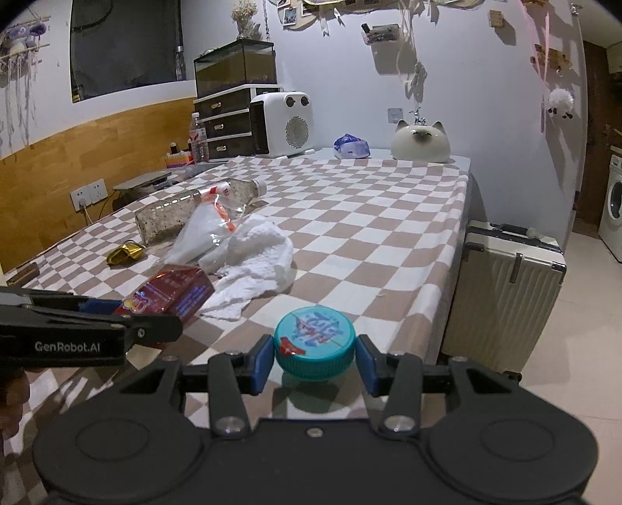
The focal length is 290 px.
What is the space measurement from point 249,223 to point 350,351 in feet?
0.66

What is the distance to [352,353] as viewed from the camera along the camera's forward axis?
0.14 m

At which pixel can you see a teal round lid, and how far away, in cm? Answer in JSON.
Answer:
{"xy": [314, 342], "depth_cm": 13.5}

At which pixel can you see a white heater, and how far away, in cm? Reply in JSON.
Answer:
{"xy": [283, 130], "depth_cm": 85.3}

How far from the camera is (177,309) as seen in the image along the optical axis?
18.3cm

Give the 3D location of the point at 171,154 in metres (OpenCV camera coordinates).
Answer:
(-0.715, -0.564, 1.206)

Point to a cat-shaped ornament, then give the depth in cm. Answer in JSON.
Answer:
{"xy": [420, 142], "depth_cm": 69.8}

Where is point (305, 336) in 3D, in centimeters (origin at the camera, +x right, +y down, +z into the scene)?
(-0.6, 3.3, 13.8)

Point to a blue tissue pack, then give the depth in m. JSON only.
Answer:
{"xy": [352, 146], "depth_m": 0.786}

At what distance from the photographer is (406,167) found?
2.092ft

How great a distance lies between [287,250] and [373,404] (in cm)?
17.1

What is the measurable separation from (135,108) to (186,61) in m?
0.45

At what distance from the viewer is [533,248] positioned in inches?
27.32

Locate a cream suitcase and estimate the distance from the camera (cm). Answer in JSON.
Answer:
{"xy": [505, 291], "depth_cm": 73.8}

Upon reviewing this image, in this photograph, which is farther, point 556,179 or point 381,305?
point 556,179

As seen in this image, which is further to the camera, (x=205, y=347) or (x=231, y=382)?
(x=205, y=347)

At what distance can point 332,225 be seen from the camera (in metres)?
0.38

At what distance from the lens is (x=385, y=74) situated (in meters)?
0.81

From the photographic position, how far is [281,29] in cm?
87.7

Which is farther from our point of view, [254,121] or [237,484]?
[254,121]

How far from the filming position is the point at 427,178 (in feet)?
1.84

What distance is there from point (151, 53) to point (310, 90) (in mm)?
914
